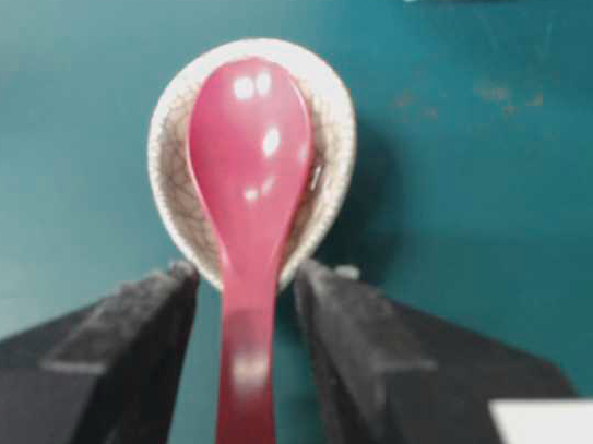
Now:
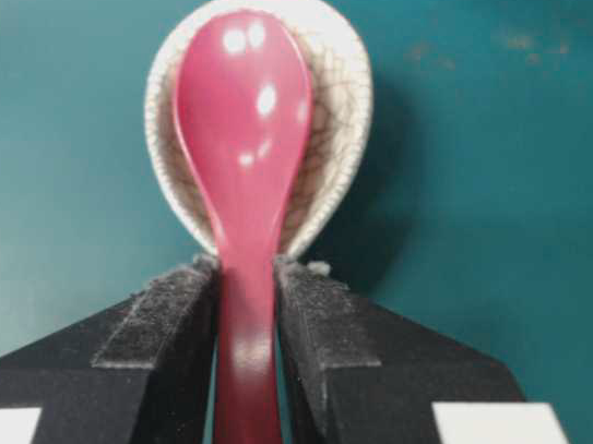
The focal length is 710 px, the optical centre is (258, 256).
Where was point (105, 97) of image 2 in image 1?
[111, 137]
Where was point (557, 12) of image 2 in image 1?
[531, 66]
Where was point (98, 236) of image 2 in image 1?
[101, 264]
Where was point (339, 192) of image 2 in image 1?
[325, 223]
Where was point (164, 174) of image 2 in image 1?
[165, 207]
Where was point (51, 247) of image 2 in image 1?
[57, 273]
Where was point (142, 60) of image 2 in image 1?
[147, 104]
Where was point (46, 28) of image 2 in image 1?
[59, 74]
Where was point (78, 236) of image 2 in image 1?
[81, 263]
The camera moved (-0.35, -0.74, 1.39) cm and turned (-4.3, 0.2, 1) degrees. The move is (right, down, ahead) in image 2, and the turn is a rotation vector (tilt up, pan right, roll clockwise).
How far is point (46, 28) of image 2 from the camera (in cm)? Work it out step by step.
Match in image 1: (59, 74)
Lens distortion: small
With the camera's turn undone = (59, 74) rotated by (4.3, -0.2, -1) degrees = (48, 19)
Disparity in y = 19 − 28 = -9 px, too small to triangulate
Depth by eye ≈ 25.1 cm
